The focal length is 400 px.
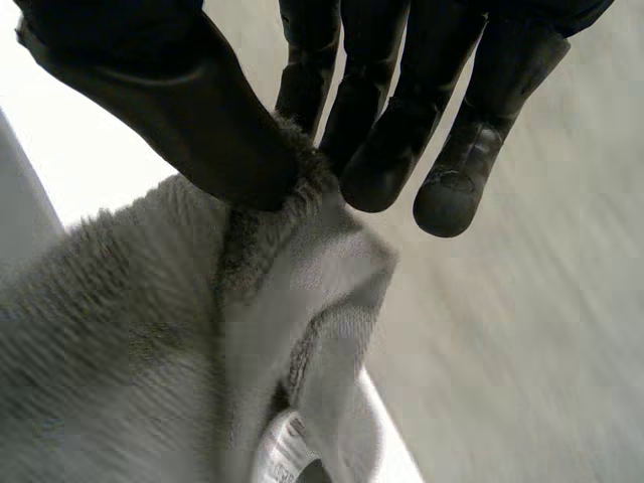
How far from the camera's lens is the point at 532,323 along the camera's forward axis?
518 mm

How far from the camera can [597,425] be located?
0.498m

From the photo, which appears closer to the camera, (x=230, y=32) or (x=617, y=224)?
(x=617, y=224)

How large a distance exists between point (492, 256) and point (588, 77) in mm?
245

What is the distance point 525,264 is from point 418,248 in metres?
0.140

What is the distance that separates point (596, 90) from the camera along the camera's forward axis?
477 millimetres

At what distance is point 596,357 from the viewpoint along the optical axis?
0.494m

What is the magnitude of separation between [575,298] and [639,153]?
0.188 meters

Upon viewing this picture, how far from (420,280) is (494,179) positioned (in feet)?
0.556

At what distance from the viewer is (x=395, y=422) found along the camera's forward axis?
59.1 centimetres

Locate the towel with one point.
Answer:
(132, 333)

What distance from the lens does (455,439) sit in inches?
22.15

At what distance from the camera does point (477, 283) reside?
0.540m

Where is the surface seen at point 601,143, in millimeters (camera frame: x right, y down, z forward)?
(345, -116, 479)

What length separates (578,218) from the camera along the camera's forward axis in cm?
49.3

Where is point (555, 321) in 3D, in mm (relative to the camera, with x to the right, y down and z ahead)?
(307, 108, 508)
